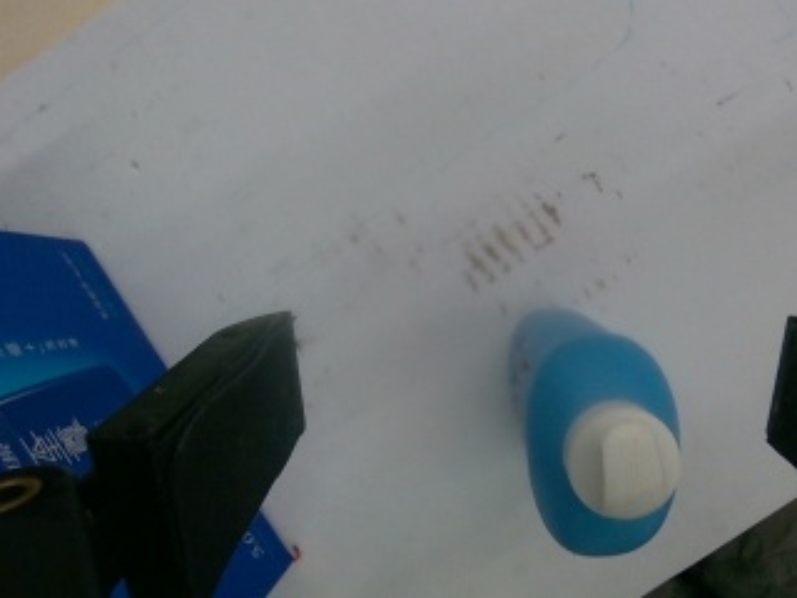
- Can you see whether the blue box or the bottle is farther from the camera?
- The blue box is further.
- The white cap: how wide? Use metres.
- Somewhere near 0.031 meters.
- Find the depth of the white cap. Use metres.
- Depth: 0.148 meters.
